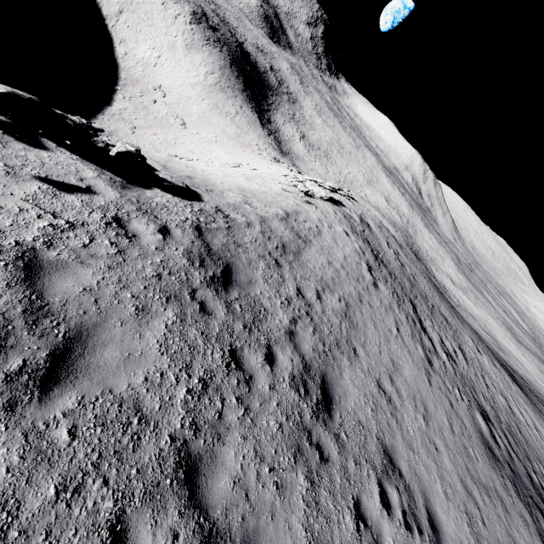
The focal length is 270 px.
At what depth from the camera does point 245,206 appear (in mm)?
12039

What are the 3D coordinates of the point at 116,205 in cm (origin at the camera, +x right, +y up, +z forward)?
(-388, 166, 676)

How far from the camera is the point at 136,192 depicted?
802 centimetres

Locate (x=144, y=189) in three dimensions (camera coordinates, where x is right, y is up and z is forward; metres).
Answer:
(-4.02, 2.58, 8.55)

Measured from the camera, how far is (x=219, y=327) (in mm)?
6180

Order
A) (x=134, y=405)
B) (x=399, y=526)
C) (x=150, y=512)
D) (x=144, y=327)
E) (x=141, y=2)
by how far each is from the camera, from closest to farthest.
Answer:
(x=150, y=512)
(x=134, y=405)
(x=144, y=327)
(x=399, y=526)
(x=141, y=2)

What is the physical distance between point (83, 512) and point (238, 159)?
1824 inches

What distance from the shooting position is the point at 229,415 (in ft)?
16.6

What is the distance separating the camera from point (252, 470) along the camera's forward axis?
4.75 m

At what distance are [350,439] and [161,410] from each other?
191 inches

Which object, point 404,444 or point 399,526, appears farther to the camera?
point 404,444

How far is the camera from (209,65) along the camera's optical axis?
62.2m

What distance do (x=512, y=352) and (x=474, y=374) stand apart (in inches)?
2244

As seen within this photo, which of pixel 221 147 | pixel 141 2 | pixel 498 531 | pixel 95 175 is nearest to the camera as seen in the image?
pixel 95 175

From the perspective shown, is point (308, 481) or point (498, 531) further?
point (498, 531)

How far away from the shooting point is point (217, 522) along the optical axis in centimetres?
397

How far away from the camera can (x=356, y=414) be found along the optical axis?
750cm

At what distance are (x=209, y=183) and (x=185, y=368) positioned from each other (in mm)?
10838

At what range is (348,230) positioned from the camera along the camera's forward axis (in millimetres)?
19016

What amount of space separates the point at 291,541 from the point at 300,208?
14.2m

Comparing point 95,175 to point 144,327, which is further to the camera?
point 95,175

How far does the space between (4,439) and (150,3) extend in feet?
271

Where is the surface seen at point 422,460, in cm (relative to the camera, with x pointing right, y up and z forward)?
(458, -571, 825)
